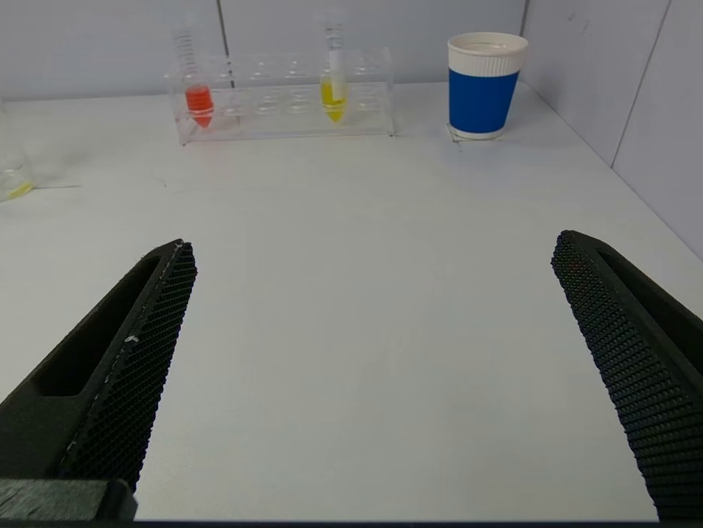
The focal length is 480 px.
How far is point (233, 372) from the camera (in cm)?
27.5
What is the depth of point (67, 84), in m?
0.666
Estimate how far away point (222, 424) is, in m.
0.247
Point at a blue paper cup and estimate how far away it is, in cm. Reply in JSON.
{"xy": [485, 53], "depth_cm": 44.0}
